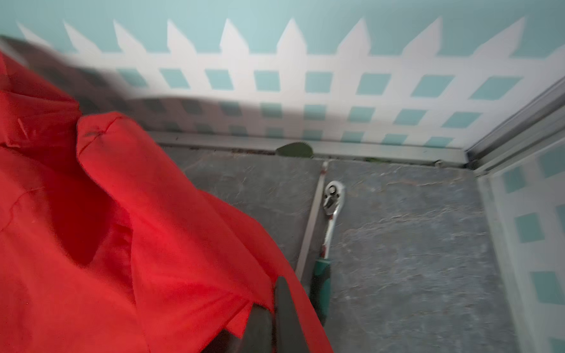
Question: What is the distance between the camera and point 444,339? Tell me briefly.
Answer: Looks like 0.23m.

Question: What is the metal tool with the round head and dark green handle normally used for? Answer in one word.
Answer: Tightening

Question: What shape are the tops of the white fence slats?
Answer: Pointed, like triangles

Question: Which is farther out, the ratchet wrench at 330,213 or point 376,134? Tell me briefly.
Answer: Point 376,134 sits farther back.

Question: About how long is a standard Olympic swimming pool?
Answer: A standard Olympic swimming pool is 50 metres long.

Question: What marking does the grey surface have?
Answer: The grey surface has a marbled look with thin, lighter veins.

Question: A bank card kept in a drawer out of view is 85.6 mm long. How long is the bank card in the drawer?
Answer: The bank card in the drawer is 85.6 mm long.

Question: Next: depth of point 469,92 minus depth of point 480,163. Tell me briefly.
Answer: About -0.07m.

